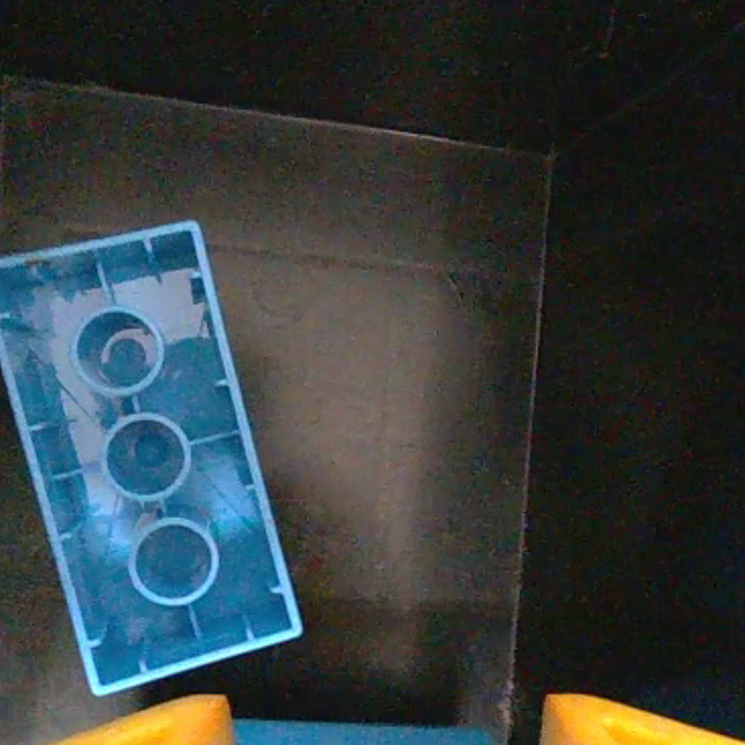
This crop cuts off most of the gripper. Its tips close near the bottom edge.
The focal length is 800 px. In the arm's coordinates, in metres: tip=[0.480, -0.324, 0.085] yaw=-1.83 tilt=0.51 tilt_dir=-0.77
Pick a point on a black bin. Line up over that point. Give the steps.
Black bin: at (636, 354)
Spot straight below the gripper: (306, 628)
Offset right in the picture: about 0.045 m
Offset up in the picture: about 0.047 m
Picture right, in the arm's axes = (cos(yaw), sin(yaw)) = (cos(-1.83), sin(-1.83)) = (-0.256, -0.967)
Picture up, in the arm's axes = (-sin(yaw), cos(yaw)) = (0.967, -0.256)
Move = offset right * picture right + offset up * picture up = 0.045 * (-0.256, -0.967) + 0.047 * (0.967, -0.256) = (0.034, -0.056) m
Goal = tip + move = (0.480, -0.324) + (0.034, -0.056) = (0.514, -0.380) m
Distance to move = sqrt(0.034^2 + (-0.056)^2) = 0.066 m
Lined up to begin with (within 0.02 m)? 0.066 >= 0.02, so no
